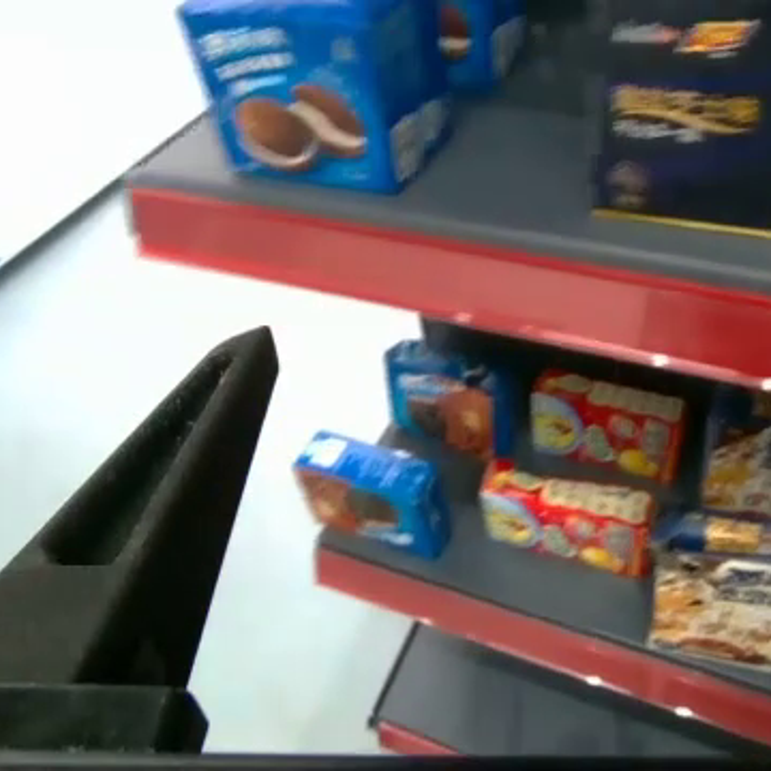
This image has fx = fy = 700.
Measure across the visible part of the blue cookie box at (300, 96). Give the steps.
True size ≈ 12.2 cm
Edges: (208, 96), (446, 96)
Size in pixels = 446 − 208 = 238 px
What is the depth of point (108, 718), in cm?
6.7
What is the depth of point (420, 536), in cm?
63.3
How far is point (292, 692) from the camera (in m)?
1.028
